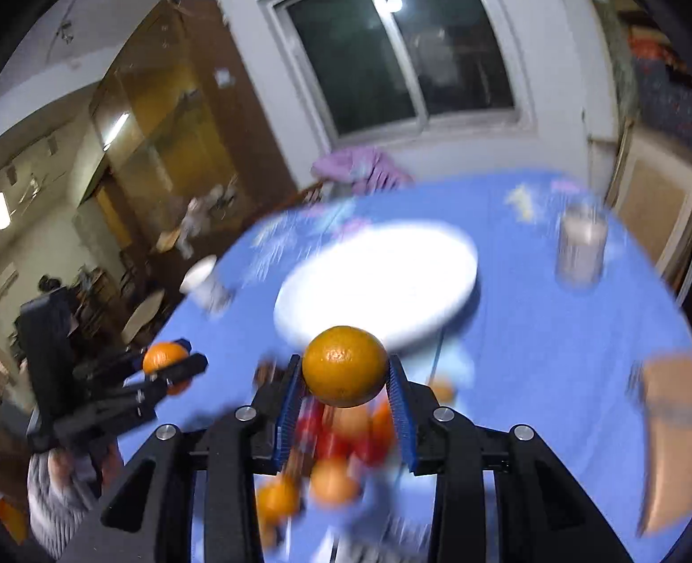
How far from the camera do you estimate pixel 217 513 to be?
0.038m

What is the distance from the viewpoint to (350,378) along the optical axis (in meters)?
0.111

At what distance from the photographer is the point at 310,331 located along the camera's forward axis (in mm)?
305

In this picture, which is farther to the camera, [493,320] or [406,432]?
[493,320]

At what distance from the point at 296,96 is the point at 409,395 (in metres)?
1.576

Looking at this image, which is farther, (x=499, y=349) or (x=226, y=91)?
(x=226, y=91)

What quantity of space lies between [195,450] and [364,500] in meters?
0.177

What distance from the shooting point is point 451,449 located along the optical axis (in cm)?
6.0

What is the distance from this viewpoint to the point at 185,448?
0.062 meters

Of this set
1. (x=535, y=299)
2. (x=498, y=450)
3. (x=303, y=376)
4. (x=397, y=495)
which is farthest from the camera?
(x=535, y=299)

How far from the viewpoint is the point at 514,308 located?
0.270m

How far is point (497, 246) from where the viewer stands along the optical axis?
361 millimetres

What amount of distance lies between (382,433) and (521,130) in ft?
4.711

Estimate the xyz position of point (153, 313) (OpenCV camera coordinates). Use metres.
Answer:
(-1.267, 0.195, 1.473)

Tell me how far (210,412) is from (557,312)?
43.3 centimetres

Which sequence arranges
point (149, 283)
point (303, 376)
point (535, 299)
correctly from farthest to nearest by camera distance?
point (149, 283) > point (535, 299) > point (303, 376)

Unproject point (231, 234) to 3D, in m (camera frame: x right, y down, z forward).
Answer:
(-0.542, -0.227, 1.214)

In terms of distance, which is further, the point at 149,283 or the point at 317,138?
the point at 149,283

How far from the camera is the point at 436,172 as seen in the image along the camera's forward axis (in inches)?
51.66

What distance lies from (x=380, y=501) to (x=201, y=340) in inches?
15.10

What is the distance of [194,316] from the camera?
0.493m

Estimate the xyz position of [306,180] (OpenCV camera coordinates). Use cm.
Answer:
(-23.8, -60.9, 156.7)

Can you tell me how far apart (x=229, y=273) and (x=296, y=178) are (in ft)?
3.785
